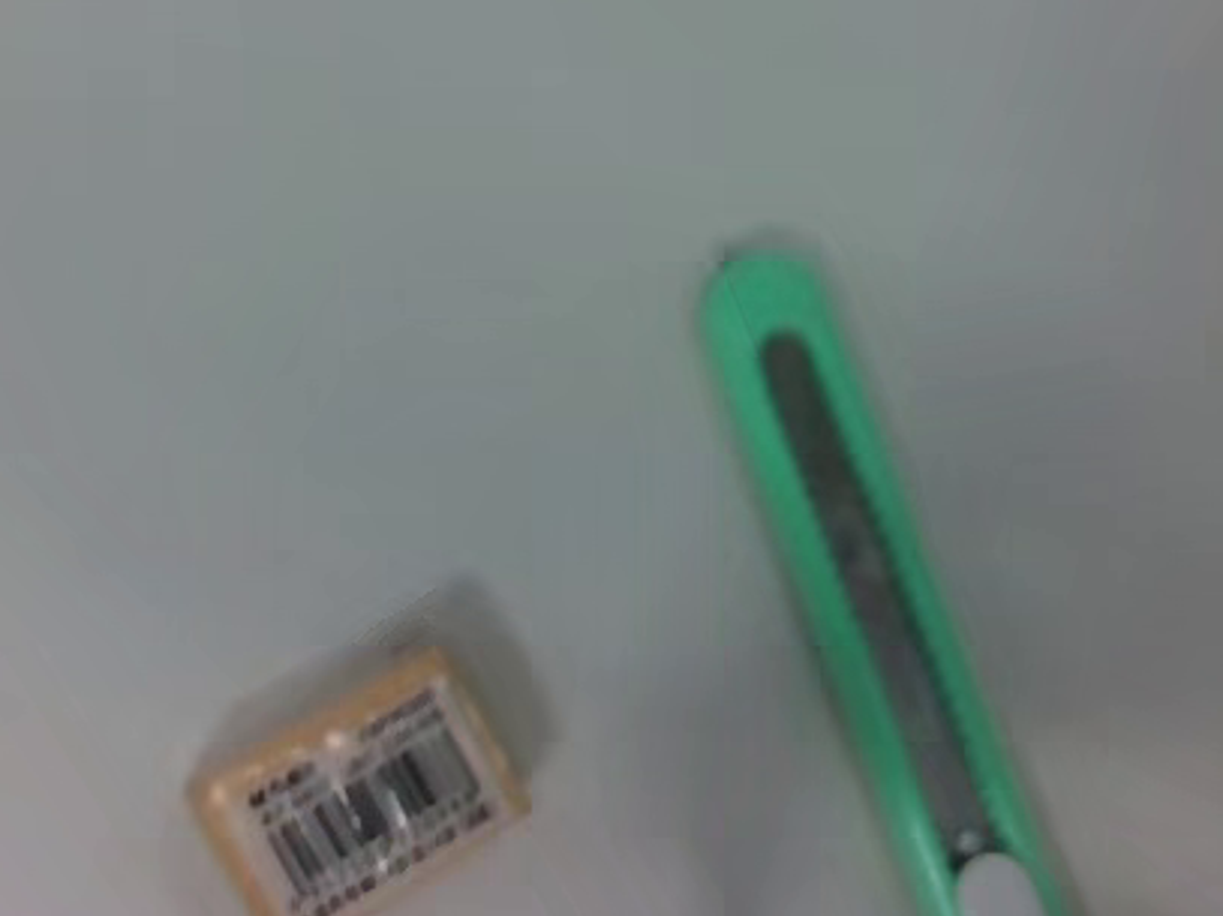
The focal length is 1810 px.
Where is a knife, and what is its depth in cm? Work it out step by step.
Pixel: (878, 590)
Edges: (806, 633), (936, 580)
Size in the image = sqrt((936 - 806)^2 + (633 - 580)^2) = 140 px
Physical size ≈ 1.7 cm
Depth = focal length * physical size / size in the image = 1810 * 1.7 / 140 = 22.0 cm
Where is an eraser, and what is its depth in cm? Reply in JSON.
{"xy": [368, 794], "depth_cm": 19.9}
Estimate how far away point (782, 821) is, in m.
0.21
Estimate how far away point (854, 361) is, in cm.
22.1
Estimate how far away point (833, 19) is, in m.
0.23
